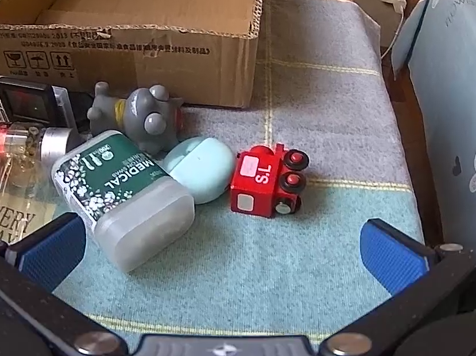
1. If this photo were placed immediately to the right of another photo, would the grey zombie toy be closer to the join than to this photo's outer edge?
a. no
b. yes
b.
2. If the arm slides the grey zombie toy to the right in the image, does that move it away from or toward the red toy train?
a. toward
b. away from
a.
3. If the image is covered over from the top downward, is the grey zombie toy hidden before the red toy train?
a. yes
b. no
a.
